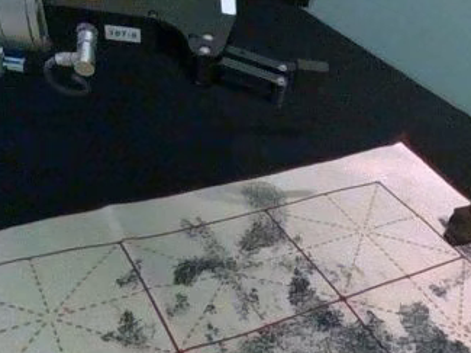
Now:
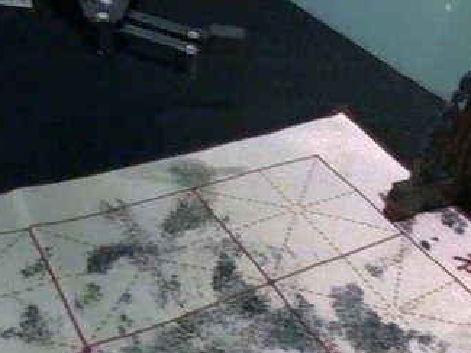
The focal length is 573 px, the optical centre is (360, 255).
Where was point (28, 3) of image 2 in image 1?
[138, 39]
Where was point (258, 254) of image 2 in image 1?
[329, 272]
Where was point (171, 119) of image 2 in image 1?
[243, 145]
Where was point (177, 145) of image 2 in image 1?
[249, 170]
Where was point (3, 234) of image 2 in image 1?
[98, 246]
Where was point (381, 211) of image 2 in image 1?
[442, 235]
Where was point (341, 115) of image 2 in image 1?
[400, 144]
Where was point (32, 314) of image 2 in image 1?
[128, 320]
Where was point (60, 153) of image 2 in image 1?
[144, 174]
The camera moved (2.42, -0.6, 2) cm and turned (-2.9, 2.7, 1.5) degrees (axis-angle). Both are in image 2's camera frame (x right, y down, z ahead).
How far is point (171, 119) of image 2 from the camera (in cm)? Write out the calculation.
In image 1: (243, 145)
Lens distortion: small
With the camera's turn undone = (243, 145) rotated by (2.9, -2.7, -1.5) degrees = (210, 117)
Parallax in x = 210 − 171 = 39 px
Pixels from centre = 210 − 360 = -150 px
Depth = (focal length × move right − pixels from centre × move ahead) ÷ parallax = (573 × 2.42 − (-150) × 2) ÷ 39 = (1386.66 − (-300)) ÷ 39 = 1686.66 ÷ 39 = 43.2 cm
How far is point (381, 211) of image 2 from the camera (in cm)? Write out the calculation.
In image 1: (442, 235)
Lens distortion: small
With the camera's turn undone = (442, 235) rotated by (2.9, -2.7, -1.5) degrees = (414, 204)
Parallax in x = 414 − 381 = 33 px
Pixels from centre = 414 − 360 = 54 px
Depth = (focal length × move right − pixels from centre × move ahead) ÷ parallax = (573 × 2.42 − 54 × 2) ÷ 33 = (1386.66 − 108) ÷ 33 = 1278.66 ÷ 33 = 38.7 cm
